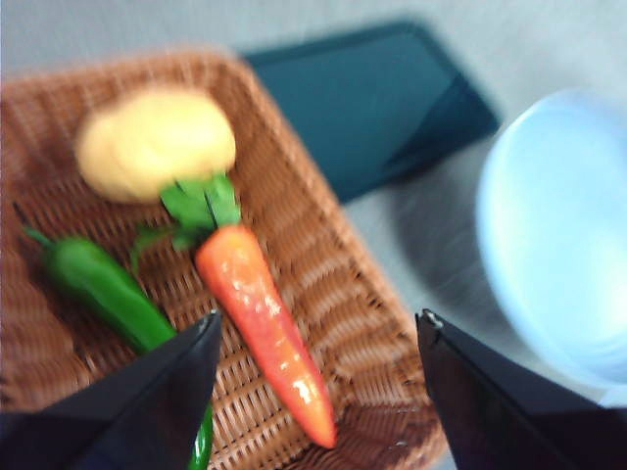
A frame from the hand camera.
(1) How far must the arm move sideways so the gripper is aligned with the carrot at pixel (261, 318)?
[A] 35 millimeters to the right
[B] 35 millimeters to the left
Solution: [B] 35 millimeters to the left
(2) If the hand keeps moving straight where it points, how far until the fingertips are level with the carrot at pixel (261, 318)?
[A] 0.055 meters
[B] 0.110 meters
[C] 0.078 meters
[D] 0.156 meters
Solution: [B] 0.110 meters
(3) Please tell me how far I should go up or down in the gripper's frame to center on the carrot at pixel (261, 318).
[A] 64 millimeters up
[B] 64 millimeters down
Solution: [B] 64 millimeters down
